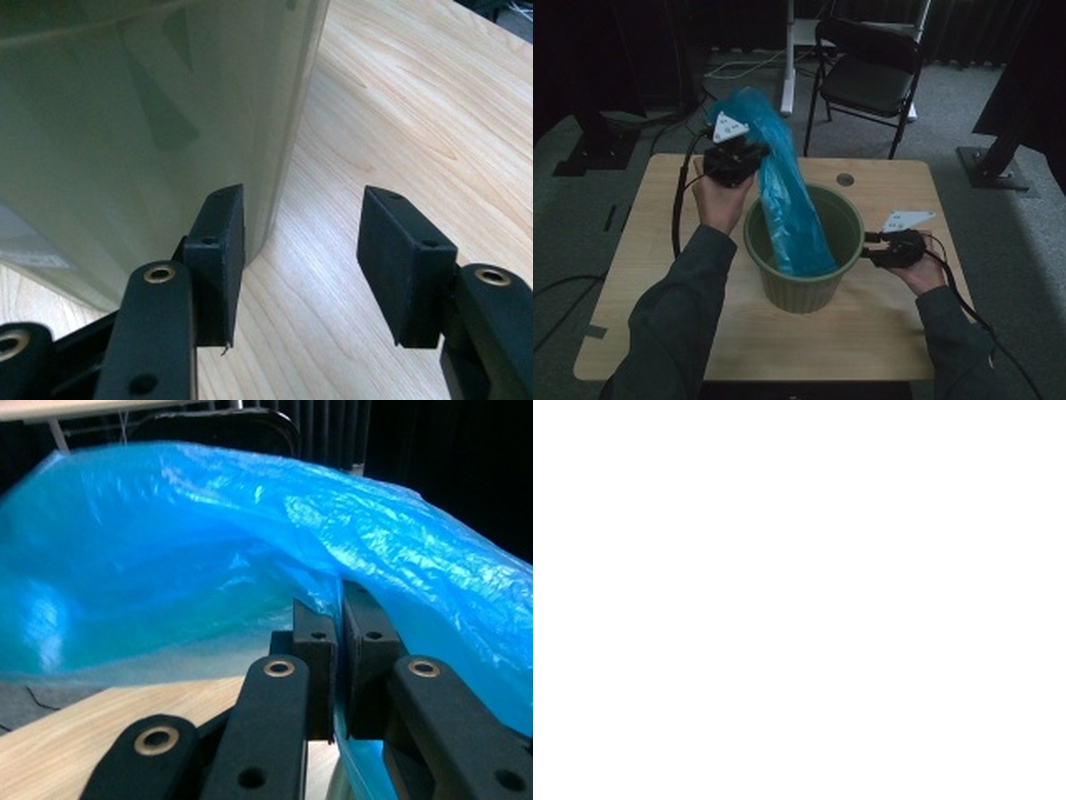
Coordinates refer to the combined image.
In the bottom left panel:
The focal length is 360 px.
> Can you tell how far point [446, 687] is from the camera? (in mm) No need to be exact.
Point [446, 687] appears at a camera distance of 63 mm.
> Need depth of point [498, 472] from the camera. (in mm) No need to be exact.
Measured from the camera, point [498, 472] is 1198 mm away.
> Is the distance from the camera to point [450, 705] smaller than the distance from the camera to point [405, 482]?
Yes
> Tell me the distance from the viewpoint to point [102, 749]. (in mm) No need to be exact.
From the lens, point [102, 749] is about 391 mm away.
> I want to know how far point [463, 713] is from the camera. (in mm) No need to be exact.
The z-distance from the camera to point [463, 713] is 56 mm.
> What distance separates point [405, 482] from point [102, 749]? (in mm) No need to be exact.
The Euclidean distance from point [405, 482] to point [102, 749] measures 1368 mm.
> Guess how far point [205, 422] is from the lens. (in mm) No need to be exact.
The distance between the lens and point [205, 422] is 856 mm.
